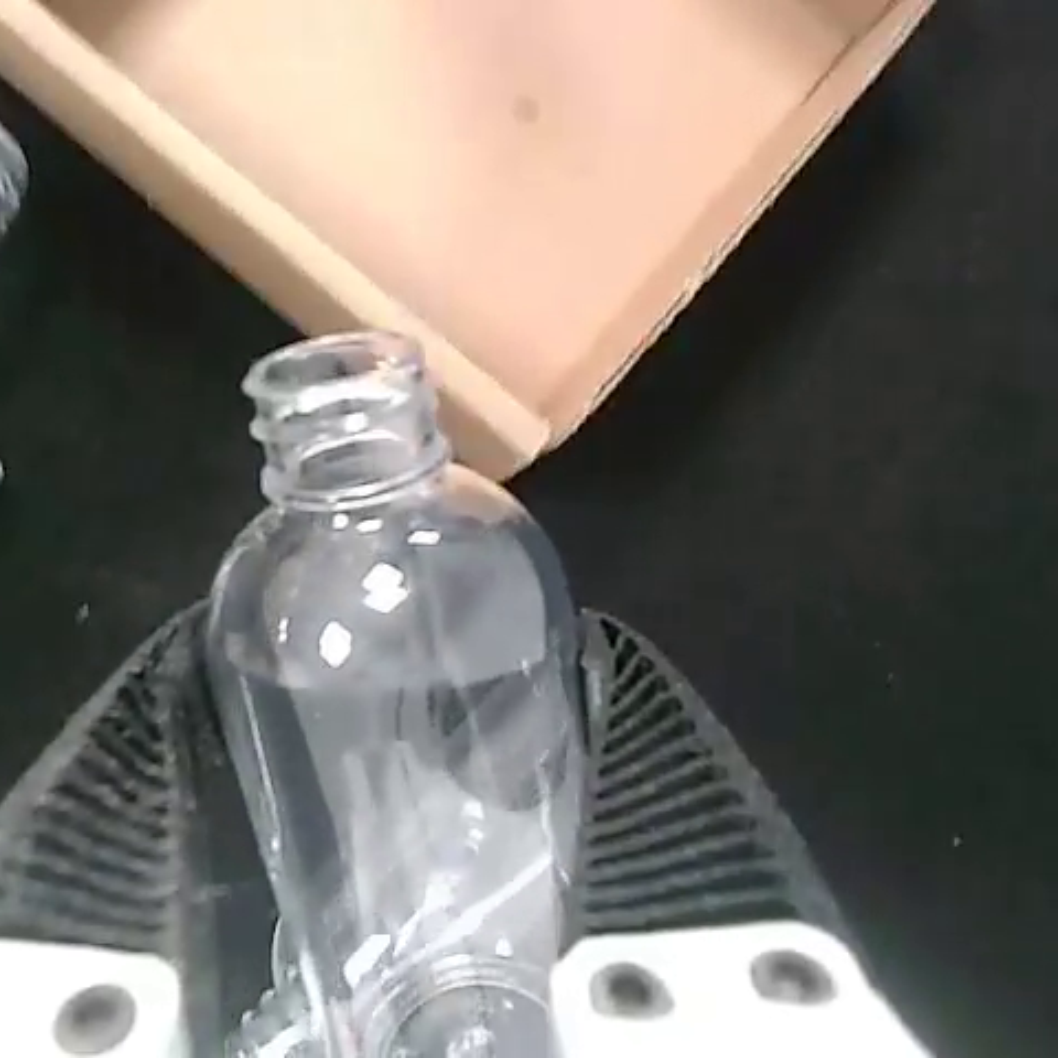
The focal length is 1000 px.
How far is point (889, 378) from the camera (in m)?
0.239
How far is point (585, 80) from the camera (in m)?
0.243
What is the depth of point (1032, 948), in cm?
22.9
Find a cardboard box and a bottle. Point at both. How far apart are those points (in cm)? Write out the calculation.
Cardboard box: pixel (510, 181), depth ≈ 23.9 cm
Bottle: pixel (395, 640), depth ≈ 11.0 cm
Offset in the image plane ≈ 9.6 cm
Depth offset = 23.9 - 11.0 = 12.9 cm
Distance = √(offset in the image plane² + depth offset²) = √(9.6² + 12.9²) = 16.1 cm
